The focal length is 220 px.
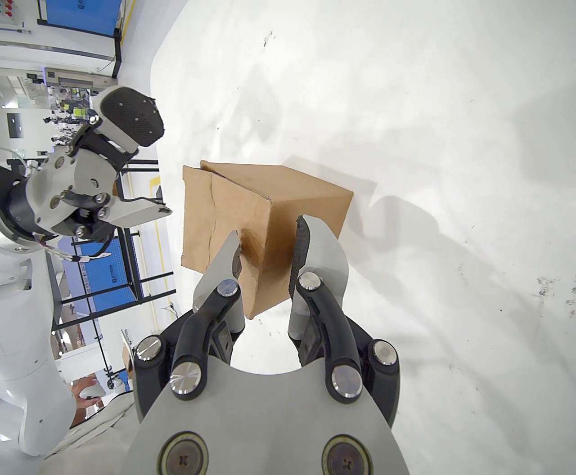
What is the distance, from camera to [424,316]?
0.420 feet

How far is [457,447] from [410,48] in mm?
243

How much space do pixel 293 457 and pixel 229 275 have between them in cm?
6.4

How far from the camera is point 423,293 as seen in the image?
12.7 centimetres

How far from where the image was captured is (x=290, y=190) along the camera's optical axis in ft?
0.395

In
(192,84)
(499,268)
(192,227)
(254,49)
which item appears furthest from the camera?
(192,84)

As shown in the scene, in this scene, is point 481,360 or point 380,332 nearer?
point 481,360

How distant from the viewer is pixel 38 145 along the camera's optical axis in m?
3.539

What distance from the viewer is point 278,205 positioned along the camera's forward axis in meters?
0.103

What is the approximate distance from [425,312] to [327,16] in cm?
20.9

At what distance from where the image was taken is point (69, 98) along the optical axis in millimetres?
3223

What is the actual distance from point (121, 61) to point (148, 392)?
3.988m

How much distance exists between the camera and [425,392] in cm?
13.2

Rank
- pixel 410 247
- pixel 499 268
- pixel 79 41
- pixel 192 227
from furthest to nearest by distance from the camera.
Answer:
pixel 79 41, pixel 192 227, pixel 410 247, pixel 499 268

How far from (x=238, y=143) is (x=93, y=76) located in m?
4.147

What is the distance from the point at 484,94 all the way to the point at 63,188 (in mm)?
282

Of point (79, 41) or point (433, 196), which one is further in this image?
point (79, 41)

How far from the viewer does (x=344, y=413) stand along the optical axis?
5.1 centimetres

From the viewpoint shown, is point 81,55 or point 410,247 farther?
point 81,55

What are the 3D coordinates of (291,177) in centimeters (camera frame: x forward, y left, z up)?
(15.2, -1.2, 3.8)

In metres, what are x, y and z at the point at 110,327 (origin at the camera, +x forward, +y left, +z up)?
(2.973, 2.262, -1.343)

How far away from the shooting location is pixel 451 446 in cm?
12.1

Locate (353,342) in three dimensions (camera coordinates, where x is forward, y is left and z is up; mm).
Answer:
(63, -24, -33)
